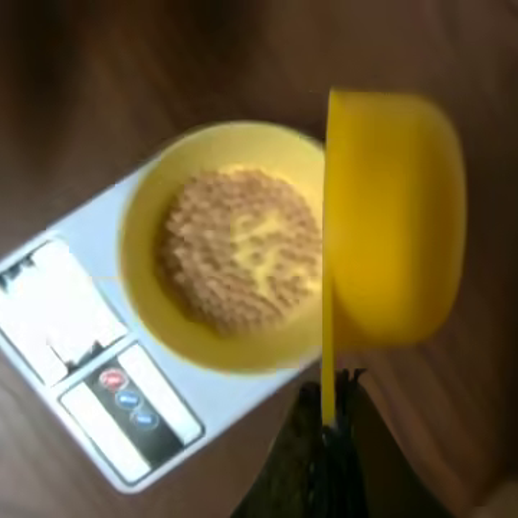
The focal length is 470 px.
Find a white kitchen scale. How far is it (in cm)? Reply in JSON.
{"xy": [141, 405], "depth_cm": 27.1}
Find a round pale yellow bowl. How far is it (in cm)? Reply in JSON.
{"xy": [253, 144], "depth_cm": 23.3}
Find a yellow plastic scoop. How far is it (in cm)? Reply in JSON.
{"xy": [394, 213], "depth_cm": 8.8}
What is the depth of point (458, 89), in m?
0.339
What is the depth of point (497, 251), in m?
0.345
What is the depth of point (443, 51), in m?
0.337
